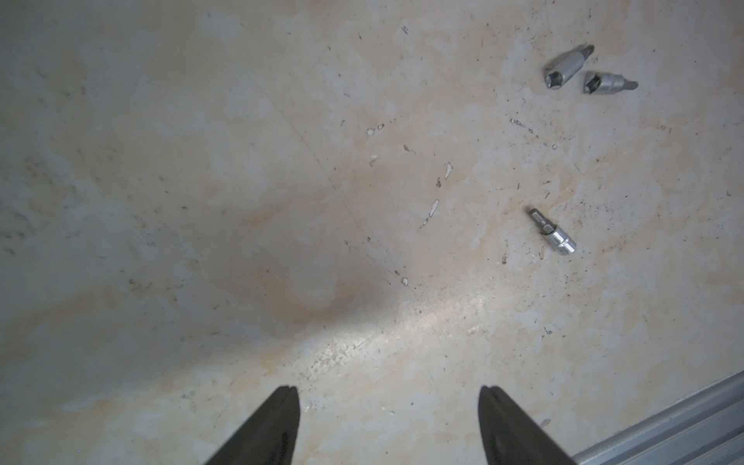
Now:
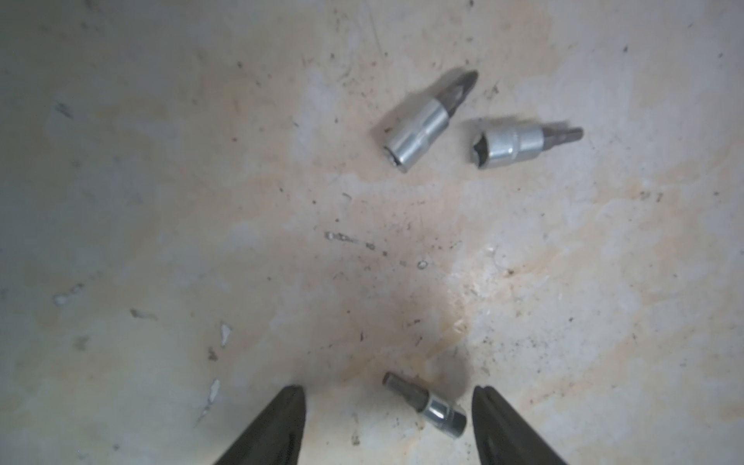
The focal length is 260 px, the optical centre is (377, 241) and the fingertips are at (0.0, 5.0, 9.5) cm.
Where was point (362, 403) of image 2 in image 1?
[512, 233]
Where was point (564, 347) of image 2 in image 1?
[622, 214]
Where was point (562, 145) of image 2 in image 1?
[626, 90]
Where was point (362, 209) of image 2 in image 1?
[530, 109]
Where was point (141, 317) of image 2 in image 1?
[408, 150]
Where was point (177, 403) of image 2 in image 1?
[411, 212]
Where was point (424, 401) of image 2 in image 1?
[553, 230]
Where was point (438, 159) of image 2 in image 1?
[568, 88]
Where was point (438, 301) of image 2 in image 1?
[560, 171]
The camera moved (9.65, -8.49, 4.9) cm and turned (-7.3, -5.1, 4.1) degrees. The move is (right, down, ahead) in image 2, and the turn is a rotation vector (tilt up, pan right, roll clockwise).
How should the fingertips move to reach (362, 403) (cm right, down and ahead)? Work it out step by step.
Same point in image 1: (512, 233)
Lens distortion: small
Corrected for the turn = (512, 233) rotated by (7.3, 5.1, -4.1) degrees = (543, 187)
Disparity in y = 187 - 403 = -216 px
Pixels from centre = 187 - 241 = -54 px
Depth = (focal length * move down - pixels from centre * move ahead) / disparity = (260 * (-8.49) - (-54) * 4.9) / (-216) = (-2207.4 - (-264.6)) / (-216) = -1942.8 / (-216) = 9.0 cm
Right of the camera ~ -0.5 cm
Down from the camera ~ 5.2 cm
From the fingertips = (right, down, depth) - fingertips = (-0.5, 5.2, 9.0) - (0.0, 5.0, 9.5) = (-0.5, 0.2, -0.5) cm
Would the fingertips close on that exact spot? yes
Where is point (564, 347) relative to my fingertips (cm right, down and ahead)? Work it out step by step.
Same point in image 1: (622, 214)
Lens distortion: small
Corrected for the turn = (622, 214) rotated by (7.3, 5.1, -4.1) degrees = (674, 155)
Disparity in y = 155 - 347 = -192 px
Pixels from centre = 155 - 241 = -86 px
Depth = (focal length * move down - pixels from centre * move ahead) / disparity = (260 * (-8.49) - (-86) * 4.9) / (-192) = (-2207.4 - (-421.4)) / (-192) = -1786 / (-192) = 9.3 cm
Right of the camera ~ 6.7 cm
Down from the camera ~ 3.5 cm
From the fingertips = (right, down, depth) - fingertips = (6.7, 3.5, 9.3) - (0.0, 5.0, 9.5) = (6.7, -1.5, -0.2) cm
Would the fingertips close on that exact spot? no
